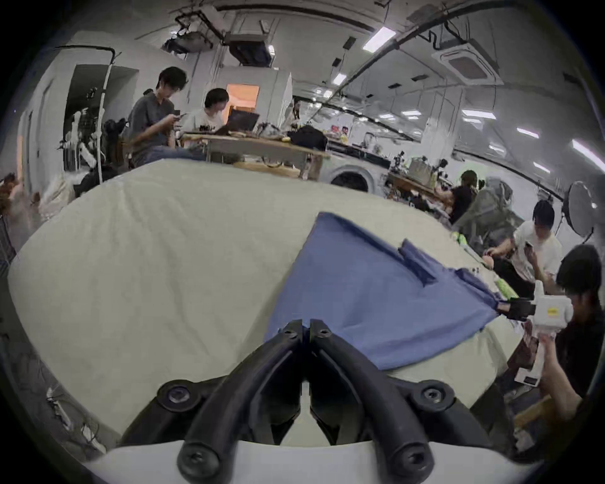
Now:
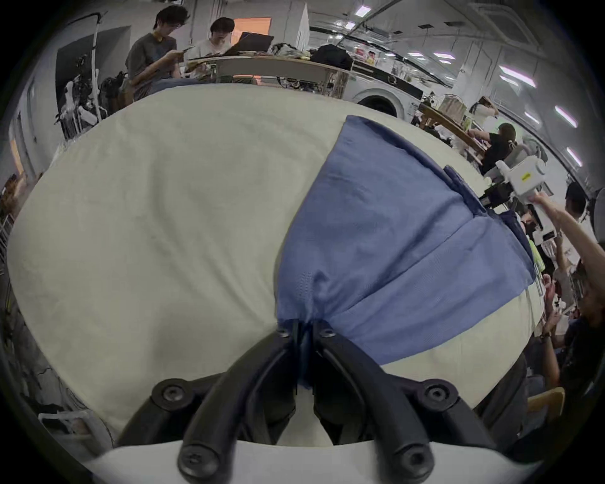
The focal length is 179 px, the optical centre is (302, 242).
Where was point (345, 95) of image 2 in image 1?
[321, 174]
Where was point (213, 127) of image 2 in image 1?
[209, 238]
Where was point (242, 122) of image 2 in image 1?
[232, 233]
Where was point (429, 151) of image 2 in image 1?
[391, 233]
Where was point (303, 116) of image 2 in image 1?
[281, 220]
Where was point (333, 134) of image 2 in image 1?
[303, 242]
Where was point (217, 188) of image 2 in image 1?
[221, 306]
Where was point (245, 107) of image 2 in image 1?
[233, 211]
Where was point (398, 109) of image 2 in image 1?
[369, 182]
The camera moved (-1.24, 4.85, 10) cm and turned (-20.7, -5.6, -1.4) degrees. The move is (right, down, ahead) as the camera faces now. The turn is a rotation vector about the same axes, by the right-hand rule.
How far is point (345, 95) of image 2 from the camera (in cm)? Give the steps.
Same point in image 1: (321, 174)
Lens distortion: too large to triangulate
Depth by eye ≈ 94.6 cm
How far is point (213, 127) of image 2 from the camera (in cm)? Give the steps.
Same point in image 1: (209, 238)
Lens distortion: too large to triangulate
Depth by eye ≈ 21.9 cm
